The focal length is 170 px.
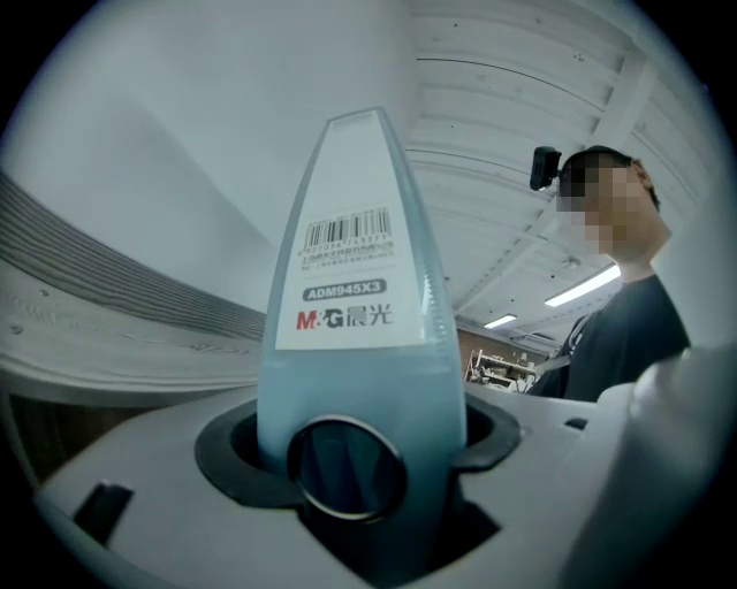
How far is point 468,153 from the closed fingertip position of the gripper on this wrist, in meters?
1.770

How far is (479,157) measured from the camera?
3.523ft

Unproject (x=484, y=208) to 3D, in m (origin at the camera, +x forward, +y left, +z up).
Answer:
(1.531, -1.221, 0.896)

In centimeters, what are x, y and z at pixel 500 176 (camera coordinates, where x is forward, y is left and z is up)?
(113.2, -115.5, 102.8)

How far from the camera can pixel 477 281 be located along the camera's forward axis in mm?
2958

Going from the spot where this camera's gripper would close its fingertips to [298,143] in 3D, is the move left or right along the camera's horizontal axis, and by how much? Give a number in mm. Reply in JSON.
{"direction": "left", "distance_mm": 141}

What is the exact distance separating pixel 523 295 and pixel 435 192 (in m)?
2.647

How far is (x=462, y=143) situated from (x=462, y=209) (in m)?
0.763

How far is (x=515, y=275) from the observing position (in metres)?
2.244

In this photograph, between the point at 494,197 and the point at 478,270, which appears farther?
the point at 478,270

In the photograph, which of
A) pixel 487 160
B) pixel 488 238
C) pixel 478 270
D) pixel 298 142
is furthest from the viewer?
pixel 478 270

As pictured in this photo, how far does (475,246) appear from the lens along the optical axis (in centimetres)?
214.4

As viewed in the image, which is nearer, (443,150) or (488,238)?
(443,150)

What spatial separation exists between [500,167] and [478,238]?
1028 mm

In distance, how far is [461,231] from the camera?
2007mm

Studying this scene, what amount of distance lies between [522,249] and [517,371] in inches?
175.27

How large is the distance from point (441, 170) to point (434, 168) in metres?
0.068

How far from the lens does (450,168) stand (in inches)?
50.96

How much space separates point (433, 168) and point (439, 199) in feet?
1.264

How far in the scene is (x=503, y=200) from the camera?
1.326 meters

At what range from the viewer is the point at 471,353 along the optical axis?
4.749 meters

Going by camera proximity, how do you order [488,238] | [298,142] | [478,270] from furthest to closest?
1. [478,270]
2. [488,238]
3. [298,142]

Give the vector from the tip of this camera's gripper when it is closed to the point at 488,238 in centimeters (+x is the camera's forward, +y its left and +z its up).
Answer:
(177.2, -150.6, 74.3)

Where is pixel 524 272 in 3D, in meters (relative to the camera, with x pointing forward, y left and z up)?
(2.083, -2.341, 0.319)

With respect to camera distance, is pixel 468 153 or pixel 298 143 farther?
pixel 468 153

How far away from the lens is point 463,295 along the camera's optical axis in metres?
3.720
